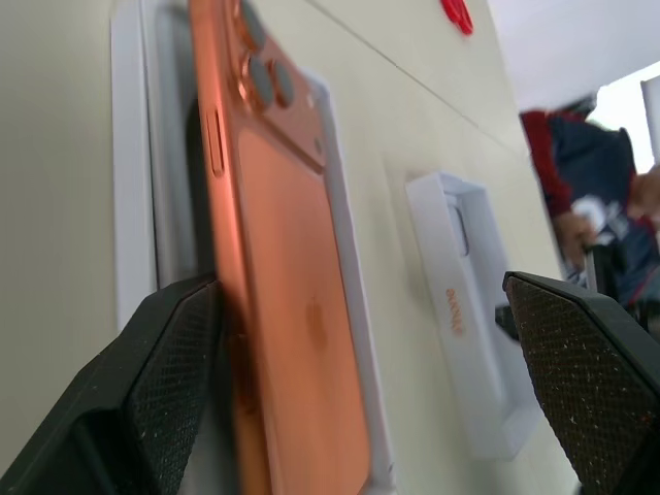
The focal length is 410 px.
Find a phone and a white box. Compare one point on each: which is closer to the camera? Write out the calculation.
Phone: pixel (299, 407), depth ≈ 10.2 cm
White box: pixel (489, 409), depth ≈ 25.5 cm
Depths: 10.2 < 25.5
Closer: phone
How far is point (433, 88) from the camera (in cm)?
37.1
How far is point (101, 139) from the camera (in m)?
0.114
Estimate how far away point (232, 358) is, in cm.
8.9
